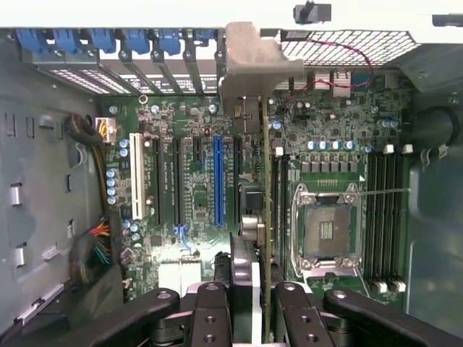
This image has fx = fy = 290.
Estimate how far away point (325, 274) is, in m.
0.300
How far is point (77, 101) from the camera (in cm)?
24.8
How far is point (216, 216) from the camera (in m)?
0.296
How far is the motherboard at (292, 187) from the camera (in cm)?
30.4
